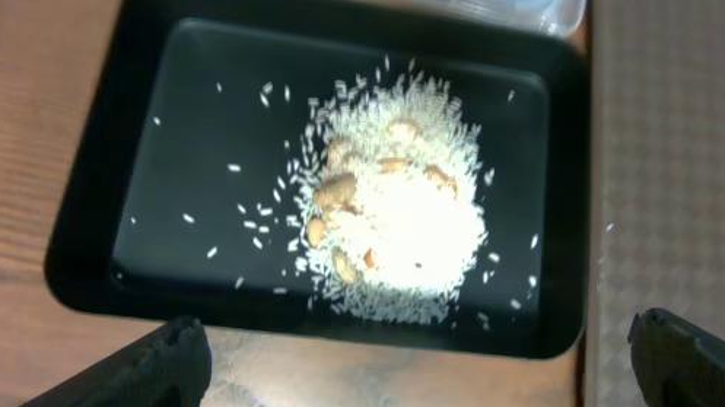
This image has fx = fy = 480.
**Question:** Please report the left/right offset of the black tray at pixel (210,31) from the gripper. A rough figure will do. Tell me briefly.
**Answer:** Roughly 5 inches to the left.

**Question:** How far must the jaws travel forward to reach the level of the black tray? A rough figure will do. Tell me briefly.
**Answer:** Looks like 9 inches.

